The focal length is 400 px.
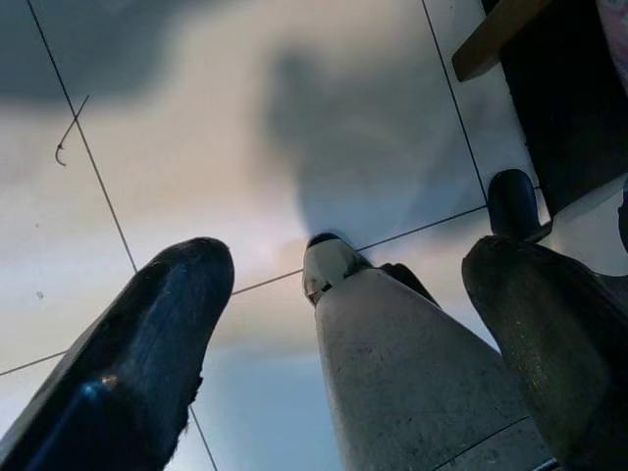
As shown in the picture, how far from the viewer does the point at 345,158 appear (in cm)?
60.9

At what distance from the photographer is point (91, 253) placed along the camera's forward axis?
1.987ft

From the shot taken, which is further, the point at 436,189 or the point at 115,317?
the point at 436,189

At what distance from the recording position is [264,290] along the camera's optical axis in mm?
630

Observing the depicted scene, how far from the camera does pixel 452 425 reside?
0.326 ft

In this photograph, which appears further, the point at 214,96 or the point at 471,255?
the point at 214,96

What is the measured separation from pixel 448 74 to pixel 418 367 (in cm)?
58.1

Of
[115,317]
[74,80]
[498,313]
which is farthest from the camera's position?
[74,80]

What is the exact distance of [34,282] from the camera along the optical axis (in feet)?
2.00

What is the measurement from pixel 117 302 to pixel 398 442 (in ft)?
0.26

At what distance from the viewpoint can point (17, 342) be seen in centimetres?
61.5

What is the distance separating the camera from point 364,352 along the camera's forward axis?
14.5 centimetres

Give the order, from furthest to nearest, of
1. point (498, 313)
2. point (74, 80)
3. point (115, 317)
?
1. point (74, 80)
2. point (498, 313)
3. point (115, 317)

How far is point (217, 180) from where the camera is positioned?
23.71 inches

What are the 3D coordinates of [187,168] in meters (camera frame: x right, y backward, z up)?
(-0.200, -0.601, 0.099)

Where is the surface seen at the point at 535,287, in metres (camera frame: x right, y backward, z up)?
(0.041, -0.076, -0.011)

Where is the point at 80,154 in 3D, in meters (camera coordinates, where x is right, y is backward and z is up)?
(-0.365, -0.601, 0.120)

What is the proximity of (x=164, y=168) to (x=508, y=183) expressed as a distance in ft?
1.73

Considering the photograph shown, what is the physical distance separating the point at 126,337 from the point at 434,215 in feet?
1.96

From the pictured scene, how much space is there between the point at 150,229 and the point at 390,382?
55.8 cm

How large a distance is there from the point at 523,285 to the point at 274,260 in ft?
1.78

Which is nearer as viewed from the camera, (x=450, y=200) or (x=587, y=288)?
(x=587, y=288)

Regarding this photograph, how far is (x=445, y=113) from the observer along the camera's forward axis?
605 mm
